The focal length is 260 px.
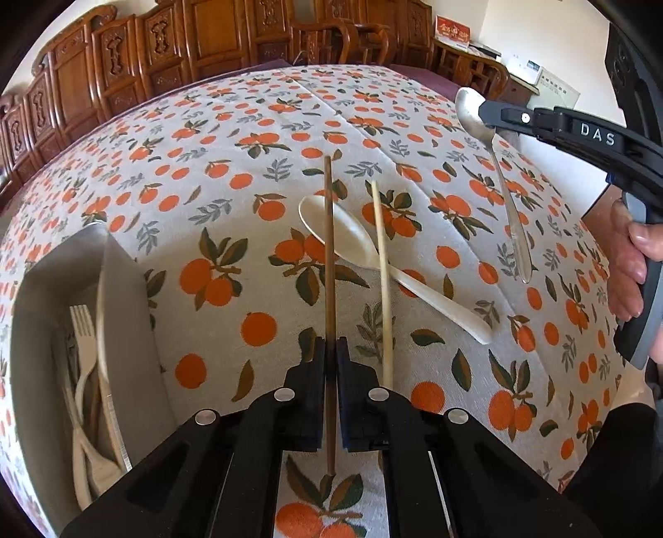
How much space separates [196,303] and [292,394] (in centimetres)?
10.4

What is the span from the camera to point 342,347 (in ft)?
0.364

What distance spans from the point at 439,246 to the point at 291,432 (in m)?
0.168

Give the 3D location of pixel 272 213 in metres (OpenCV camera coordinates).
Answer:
(-0.045, -0.052, 0.187)

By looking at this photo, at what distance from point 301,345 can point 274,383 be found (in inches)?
1.05

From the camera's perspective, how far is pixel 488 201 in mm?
222

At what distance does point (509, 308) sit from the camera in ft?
0.528

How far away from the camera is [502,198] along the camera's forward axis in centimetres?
22.9

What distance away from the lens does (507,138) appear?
3.750 ft

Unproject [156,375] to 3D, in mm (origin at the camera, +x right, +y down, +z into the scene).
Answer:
(-101, 55, 115)

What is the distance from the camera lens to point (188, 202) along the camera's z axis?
0.190 metres

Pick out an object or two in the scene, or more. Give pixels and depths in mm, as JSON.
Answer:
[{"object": "pale chopstick", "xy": [383, 272], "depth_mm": 163}, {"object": "dark brown chopstick", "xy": [329, 256], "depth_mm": 159}, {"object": "grey utensil box", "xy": [124, 298], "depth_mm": 108}, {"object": "white spoon", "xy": [352, 243], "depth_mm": 171}]

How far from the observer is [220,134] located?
250 mm

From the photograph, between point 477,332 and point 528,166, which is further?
point 528,166

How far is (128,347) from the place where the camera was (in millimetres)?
96

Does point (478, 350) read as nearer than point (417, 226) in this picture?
Yes

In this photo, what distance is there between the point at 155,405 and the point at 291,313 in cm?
9.6

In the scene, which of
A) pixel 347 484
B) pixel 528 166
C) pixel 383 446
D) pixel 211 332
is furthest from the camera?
pixel 528 166
